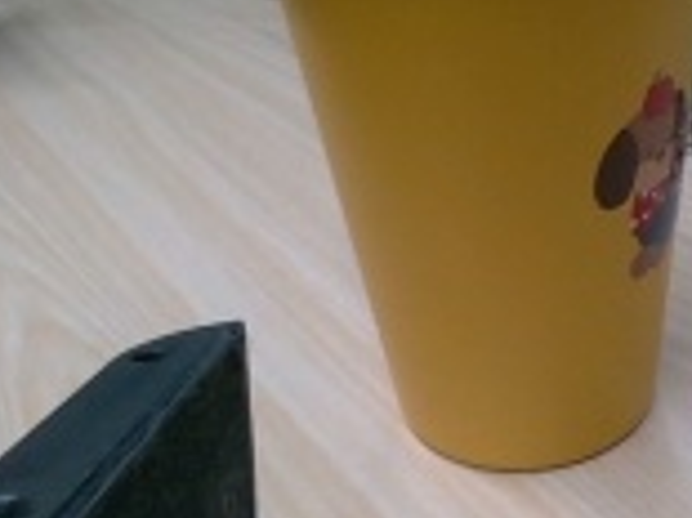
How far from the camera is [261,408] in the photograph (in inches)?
9.29

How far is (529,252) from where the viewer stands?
168mm

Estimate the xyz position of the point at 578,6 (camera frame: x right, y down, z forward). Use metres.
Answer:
(0.035, -0.038, 0.144)

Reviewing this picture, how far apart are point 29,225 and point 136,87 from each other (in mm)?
133

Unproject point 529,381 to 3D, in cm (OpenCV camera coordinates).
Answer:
(3.6, 2.4, 18.5)

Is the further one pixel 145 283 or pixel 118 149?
pixel 118 149

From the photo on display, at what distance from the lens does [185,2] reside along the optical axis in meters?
0.587

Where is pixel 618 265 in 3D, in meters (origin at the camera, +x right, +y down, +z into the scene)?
(0.050, 0.001, 0.175)

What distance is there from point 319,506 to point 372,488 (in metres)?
0.011

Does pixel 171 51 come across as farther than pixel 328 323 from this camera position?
Yes

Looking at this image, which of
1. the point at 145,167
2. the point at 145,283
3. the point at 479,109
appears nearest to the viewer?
the point at 479,109

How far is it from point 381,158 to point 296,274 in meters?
0.126

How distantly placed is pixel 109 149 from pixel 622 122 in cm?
27.7

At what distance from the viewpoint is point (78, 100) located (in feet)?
1.492

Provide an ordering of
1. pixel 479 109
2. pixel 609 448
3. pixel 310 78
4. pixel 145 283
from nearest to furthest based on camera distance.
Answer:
pixel 479 109
pixel 310 78
pixel 609 448
pixel 145 283

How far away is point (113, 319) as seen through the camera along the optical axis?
0.933ft

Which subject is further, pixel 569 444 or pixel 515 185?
pixel 569 444

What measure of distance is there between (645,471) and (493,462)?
32mm

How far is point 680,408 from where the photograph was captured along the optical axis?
209mm

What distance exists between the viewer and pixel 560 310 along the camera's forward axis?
0.176 m

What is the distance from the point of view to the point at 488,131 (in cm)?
15.6

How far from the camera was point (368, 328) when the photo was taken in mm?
259

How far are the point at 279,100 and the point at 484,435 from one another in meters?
0.254
